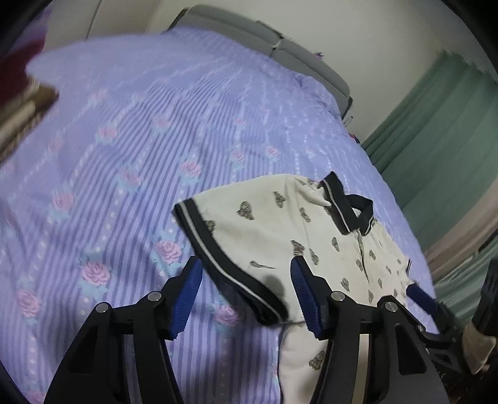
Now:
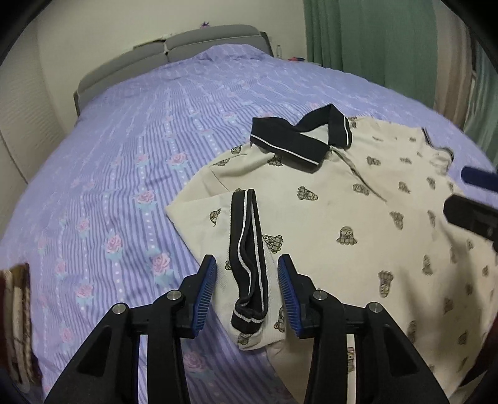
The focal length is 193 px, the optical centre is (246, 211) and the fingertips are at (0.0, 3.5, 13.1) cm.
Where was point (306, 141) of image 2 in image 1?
[351, 213]
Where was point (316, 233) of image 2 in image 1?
[333, 270]
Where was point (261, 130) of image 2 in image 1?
[332, 183]
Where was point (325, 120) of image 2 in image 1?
[361, 208]
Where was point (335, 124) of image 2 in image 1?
[365, 216]
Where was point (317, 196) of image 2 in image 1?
[339, 249]
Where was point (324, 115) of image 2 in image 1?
[363, 204]
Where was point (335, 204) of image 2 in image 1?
[345, 262]
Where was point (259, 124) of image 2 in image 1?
[332, 179]
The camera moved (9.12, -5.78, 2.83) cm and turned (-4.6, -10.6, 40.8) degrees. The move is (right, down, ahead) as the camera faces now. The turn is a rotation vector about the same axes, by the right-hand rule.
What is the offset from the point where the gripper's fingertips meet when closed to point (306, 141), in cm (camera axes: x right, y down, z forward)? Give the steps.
Same point in image 1: (351, 213)
Lens distortion: too large to triangulate
Depth ≈ 20.3 cm
Right of the camera ≈ 6.9 cm
Down from the camera ≈ -8.1 cm
Offset = (right, down, depth) − fingertips = (6.9, -8.1, 20.3) − (0.0, 3.5, 13.1) = (6.9, -11.6, 7.2) cm
If I closed now, would that point be between the fingertips? no
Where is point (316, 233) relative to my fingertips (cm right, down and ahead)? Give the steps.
Same point in image 1: (333, 270)
Lens distortion: too large to triangulate
Depth ≈ 14.8 cm
Right of the camera ≈ 5.6 cm
Down from the camera ≈ 1.8 cm
Offset = (right, down, depth) − fingertips = (5.6, 1.8, 14.8) − (0.0, 3.5, 13.1) = (5.6, -1.7, 1.7) cm
If I closed now, would that point be between the fingertips? no
